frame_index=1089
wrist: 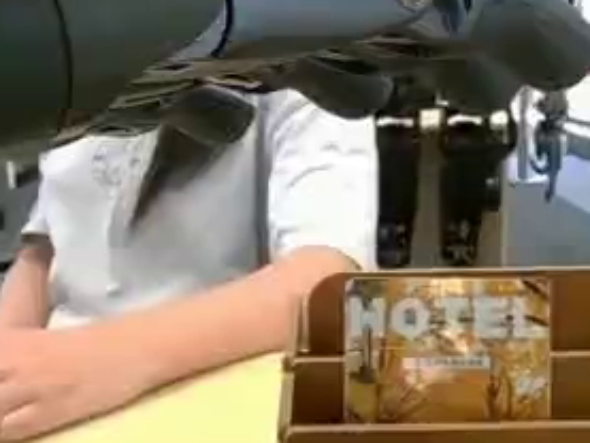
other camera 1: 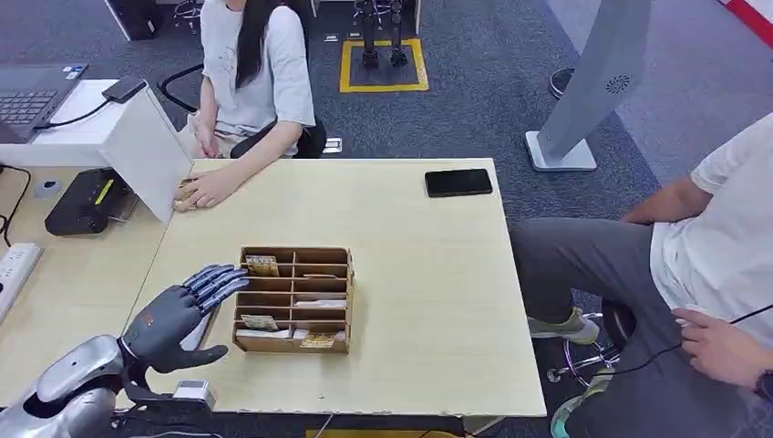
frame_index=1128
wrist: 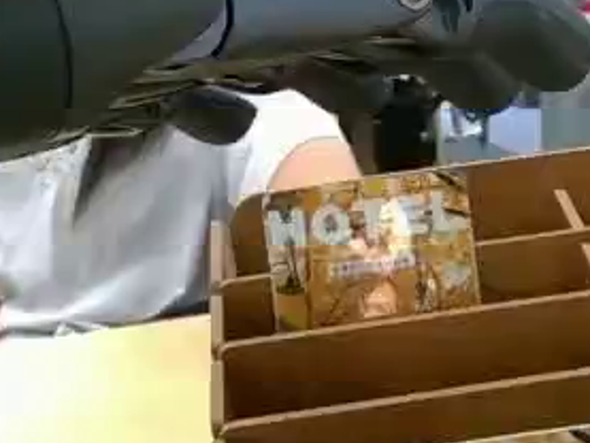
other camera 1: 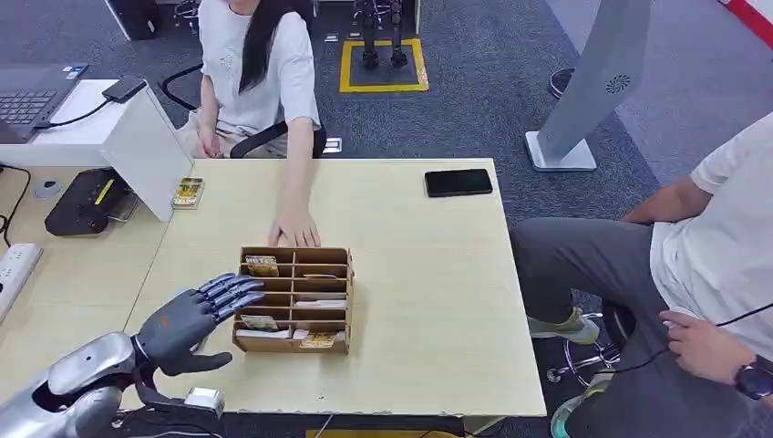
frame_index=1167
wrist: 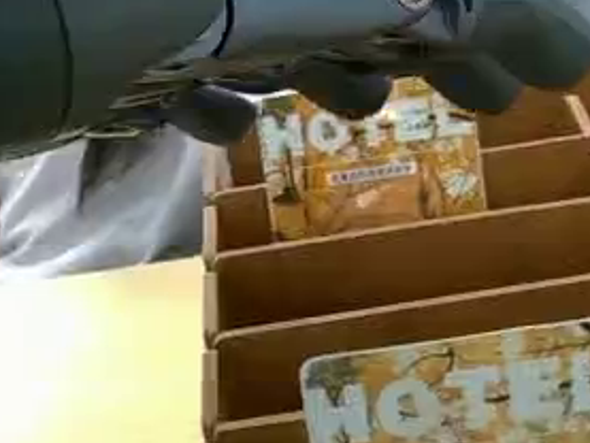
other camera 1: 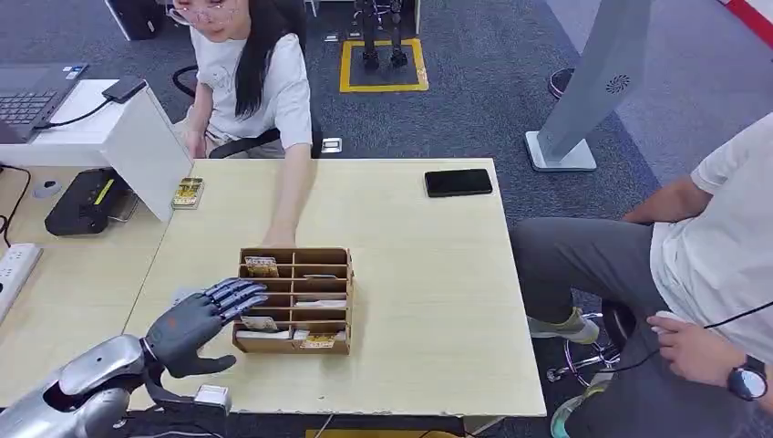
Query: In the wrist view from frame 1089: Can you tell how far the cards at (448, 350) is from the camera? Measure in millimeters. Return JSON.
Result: {"estimate_mm": 234}
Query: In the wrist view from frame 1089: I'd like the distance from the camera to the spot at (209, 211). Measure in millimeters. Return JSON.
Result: {"estimate_mm": 833}
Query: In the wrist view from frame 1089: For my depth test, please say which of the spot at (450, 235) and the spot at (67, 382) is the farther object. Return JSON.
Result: {"estimate": "spot at (450, 235)"}
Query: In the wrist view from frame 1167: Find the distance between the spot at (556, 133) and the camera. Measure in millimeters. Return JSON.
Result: {"estimate_mm": 254}
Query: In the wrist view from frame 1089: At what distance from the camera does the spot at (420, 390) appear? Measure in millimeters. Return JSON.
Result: {"estimate_mm": 234}
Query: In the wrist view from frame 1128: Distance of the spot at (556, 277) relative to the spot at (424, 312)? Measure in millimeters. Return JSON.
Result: {"estimate_mm": 38}
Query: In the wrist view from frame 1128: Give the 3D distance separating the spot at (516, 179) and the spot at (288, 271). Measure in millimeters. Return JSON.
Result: {"estimate_mm": 75}
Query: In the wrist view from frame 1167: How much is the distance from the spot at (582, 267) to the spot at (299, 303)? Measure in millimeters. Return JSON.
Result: {"estimate_mm": 68}
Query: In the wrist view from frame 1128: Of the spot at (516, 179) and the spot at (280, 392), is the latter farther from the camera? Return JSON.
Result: {"estimate": false}
